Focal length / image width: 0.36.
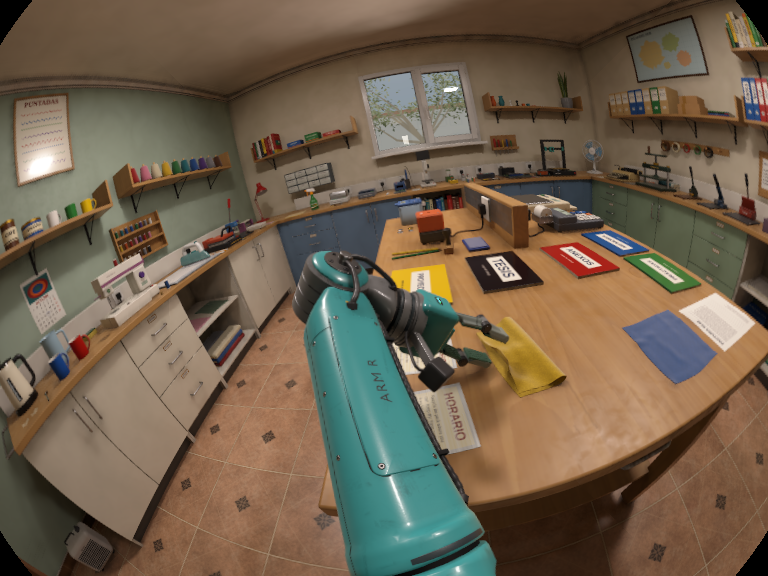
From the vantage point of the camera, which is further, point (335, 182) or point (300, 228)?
point (335, 182)

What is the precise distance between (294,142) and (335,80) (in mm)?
863

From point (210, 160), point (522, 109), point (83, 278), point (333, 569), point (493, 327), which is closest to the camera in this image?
point (493, 327)

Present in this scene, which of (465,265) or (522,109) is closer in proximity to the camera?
(465,265)

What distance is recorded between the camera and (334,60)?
2.269m

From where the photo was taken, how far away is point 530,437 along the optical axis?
10.13 inches

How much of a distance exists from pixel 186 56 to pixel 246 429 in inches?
108.63

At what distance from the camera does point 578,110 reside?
2.076 metres

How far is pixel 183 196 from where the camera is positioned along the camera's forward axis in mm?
1921

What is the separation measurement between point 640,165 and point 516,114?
1.519m

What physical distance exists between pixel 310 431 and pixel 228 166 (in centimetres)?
253.4

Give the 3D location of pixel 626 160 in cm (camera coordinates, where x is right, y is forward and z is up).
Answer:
(269.9, 195.7, 141.9)

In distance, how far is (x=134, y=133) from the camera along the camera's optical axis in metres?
1.264

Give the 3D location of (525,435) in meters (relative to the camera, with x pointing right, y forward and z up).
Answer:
(0.168, 0.262, -0.175)

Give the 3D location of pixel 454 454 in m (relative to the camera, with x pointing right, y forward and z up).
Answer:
(0.081, 0.268, -0.191)

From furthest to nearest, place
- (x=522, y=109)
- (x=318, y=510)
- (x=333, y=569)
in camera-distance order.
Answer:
(x=522, y=109)
(x=318, y=510)
(x=333, y=569)

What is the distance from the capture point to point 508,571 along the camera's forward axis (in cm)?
46.7

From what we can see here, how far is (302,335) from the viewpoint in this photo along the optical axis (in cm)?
203.9

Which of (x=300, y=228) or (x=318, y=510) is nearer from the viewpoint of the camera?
(x=318, y=510)

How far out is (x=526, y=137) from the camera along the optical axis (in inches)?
99.33

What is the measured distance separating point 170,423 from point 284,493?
29.02 inches

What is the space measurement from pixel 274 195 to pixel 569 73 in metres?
4.004

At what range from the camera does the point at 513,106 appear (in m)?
2.194
